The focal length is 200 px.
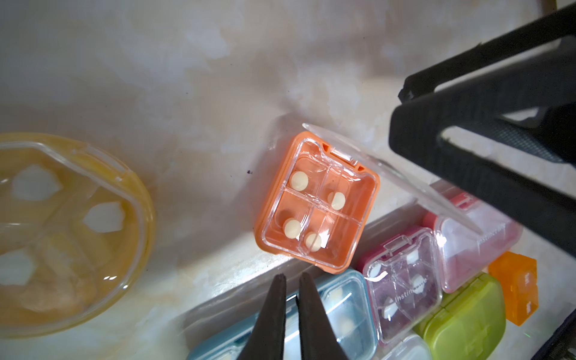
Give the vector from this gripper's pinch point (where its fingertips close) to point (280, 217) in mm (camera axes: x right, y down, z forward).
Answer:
(-5, -26, 29)

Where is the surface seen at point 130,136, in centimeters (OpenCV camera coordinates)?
(-7.8, -1.8, 9.9)

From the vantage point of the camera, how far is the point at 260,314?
0.070 meters

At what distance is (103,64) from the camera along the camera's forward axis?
0.093 m

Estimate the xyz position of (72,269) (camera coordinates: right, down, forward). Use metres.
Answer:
(-0.096, 0.039, 0.089)

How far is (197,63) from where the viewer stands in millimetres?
106

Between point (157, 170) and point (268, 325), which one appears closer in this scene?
point (268, 325)

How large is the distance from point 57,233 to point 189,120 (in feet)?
0.237

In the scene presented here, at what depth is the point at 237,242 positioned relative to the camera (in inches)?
4.80

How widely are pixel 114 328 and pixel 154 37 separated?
0.459ft

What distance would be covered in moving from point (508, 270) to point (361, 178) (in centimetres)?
21.1

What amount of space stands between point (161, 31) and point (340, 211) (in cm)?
13.7

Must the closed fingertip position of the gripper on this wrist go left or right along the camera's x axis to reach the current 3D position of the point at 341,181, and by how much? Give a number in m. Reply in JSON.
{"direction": "right", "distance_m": 0.035}

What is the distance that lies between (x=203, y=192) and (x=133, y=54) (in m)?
0.071

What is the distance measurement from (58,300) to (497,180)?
0.566 ft

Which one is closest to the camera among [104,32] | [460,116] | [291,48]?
[460,116]

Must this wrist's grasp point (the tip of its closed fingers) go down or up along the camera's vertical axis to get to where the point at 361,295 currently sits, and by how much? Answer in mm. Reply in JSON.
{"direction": "down", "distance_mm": 25}

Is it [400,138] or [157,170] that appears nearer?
[400,138]

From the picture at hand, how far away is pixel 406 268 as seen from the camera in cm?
15.0

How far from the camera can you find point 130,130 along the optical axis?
9.9 centimetres

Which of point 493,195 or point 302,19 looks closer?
point 493,195

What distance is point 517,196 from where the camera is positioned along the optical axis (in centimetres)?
6.0

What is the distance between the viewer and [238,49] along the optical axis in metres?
0.112

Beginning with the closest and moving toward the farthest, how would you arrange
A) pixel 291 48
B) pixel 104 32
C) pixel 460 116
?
pixel 460 116 < pixel 104 32 < pixel 291 48

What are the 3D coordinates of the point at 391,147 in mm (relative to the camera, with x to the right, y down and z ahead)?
(40, -10, 78)

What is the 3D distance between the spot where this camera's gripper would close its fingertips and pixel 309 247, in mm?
35

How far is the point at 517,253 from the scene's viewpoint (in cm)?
23.7
